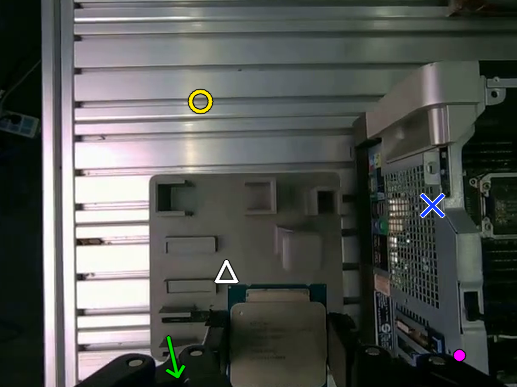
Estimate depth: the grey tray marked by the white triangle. 38 cm or so.
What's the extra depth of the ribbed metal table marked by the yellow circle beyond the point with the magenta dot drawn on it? Around 17 cm, I think.
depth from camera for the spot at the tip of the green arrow It's 11 cm away.
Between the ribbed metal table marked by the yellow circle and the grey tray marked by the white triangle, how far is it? Somewhere around 20 cm.
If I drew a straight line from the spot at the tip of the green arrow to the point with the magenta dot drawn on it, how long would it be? Around 21 cm, point to point.
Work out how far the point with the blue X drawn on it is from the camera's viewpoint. About 26 cm from the camera.
